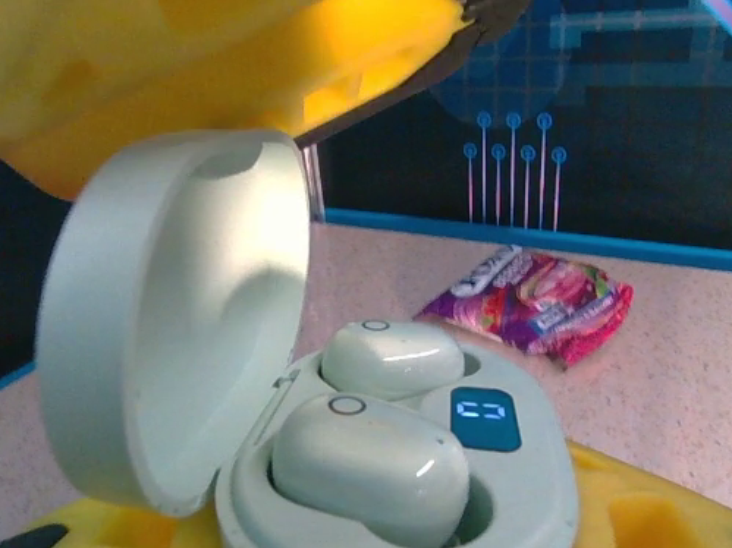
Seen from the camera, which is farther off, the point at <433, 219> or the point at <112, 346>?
the point at <433, 219>

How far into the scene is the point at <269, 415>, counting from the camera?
about 7.3 centimetres

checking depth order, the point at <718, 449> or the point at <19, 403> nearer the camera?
the point at <718, 449>

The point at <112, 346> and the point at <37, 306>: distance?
about 58.0 centimetres

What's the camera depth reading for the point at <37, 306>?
about 54.6 centimetres

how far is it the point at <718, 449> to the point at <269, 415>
about 36.6 centimetres

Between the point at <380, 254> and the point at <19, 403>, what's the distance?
about 37.8 centimetres

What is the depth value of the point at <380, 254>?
about 66.8 centimetres

